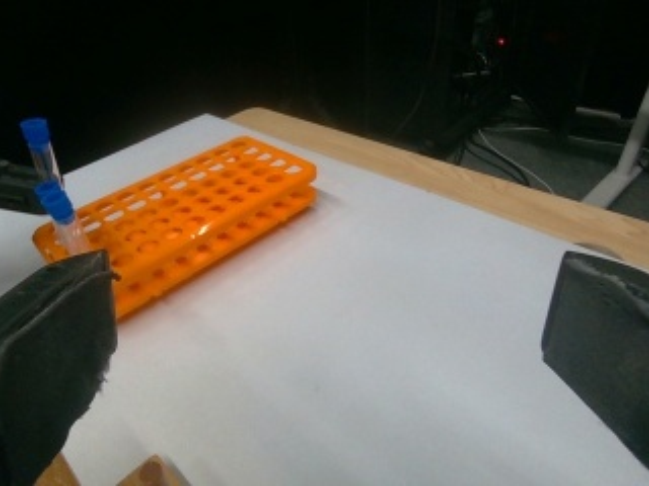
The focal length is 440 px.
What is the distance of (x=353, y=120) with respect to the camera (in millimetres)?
1717

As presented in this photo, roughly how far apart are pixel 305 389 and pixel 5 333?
0.248m

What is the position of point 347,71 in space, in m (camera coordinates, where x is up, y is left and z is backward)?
(0.622, -0.080, -1.612)

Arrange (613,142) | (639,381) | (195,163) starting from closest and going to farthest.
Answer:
(639,381) < (195,163) < (613,142)

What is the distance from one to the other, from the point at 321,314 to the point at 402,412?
3.74 inches

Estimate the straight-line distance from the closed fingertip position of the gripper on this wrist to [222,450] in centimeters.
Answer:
19.5

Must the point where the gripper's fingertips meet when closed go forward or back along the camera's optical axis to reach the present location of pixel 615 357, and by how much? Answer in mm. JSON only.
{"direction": "back", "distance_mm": 37}

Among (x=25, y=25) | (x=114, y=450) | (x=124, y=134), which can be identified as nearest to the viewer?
(x=114, y=450)

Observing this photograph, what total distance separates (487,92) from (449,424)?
1947mm

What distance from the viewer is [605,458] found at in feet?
0.814

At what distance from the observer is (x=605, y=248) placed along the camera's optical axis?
1.351 feet

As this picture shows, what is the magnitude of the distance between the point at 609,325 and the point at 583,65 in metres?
1.685

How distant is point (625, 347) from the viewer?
0.244ft

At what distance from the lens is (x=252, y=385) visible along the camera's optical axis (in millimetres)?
291

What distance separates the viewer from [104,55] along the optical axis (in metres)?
1.038

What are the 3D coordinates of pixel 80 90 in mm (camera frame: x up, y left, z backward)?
(367, 585, -999)

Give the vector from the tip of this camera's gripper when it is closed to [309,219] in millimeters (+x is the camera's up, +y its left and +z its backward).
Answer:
(29, 14, -326)

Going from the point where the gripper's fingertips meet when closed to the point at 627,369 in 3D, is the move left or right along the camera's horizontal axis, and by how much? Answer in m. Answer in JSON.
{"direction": "right", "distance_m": 0.050}

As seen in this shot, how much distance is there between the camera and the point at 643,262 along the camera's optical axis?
0.394 m

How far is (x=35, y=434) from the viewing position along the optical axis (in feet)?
0.201

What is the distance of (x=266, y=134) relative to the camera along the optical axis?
64.3 cm

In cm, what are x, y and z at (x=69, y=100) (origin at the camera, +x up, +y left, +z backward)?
(33.9, 60.2, -98.5)

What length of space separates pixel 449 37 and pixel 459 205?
1276 mm

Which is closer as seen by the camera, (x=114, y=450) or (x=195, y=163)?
(x=114, y=450)

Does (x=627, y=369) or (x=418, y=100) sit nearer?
(x=627, y=369)

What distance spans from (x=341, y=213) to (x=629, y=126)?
77.56 inches
